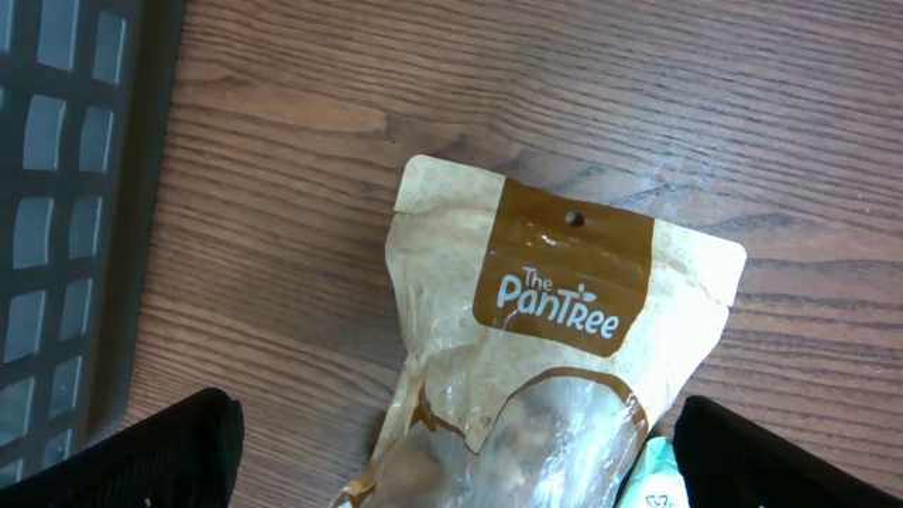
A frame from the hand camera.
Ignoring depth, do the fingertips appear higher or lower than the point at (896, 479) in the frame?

higher

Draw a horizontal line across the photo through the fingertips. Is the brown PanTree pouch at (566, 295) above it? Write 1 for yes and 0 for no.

1

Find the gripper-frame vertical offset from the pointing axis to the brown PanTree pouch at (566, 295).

down 0.022 m

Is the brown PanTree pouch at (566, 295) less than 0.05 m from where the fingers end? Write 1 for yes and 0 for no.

0

